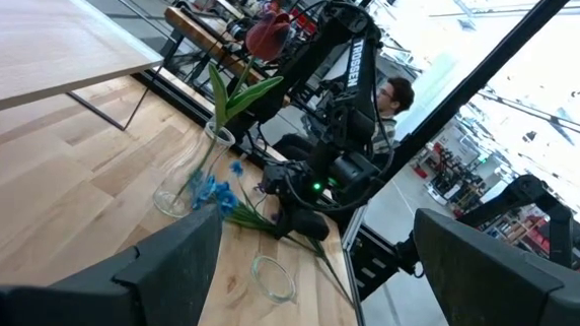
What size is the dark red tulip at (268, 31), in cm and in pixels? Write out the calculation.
True size ≈ 4.4 cm
Opposite edges: (257, 57), (276, 14)
Apparent size = √((276 - 257)² + (57 - 14)²) = 47 px
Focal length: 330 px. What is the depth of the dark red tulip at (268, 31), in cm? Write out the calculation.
Depth = focal length · true size / apparent size = 330 · 4.4 / 47 = 30.9 cm
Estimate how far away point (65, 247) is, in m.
0.349
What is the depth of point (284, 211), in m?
0.606
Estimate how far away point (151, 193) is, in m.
0.506
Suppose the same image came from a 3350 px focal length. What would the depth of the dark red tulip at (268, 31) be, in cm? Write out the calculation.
Depth = focal length · true size / apparent size = 3350 · 4.4 / 47 = 313.6 cm
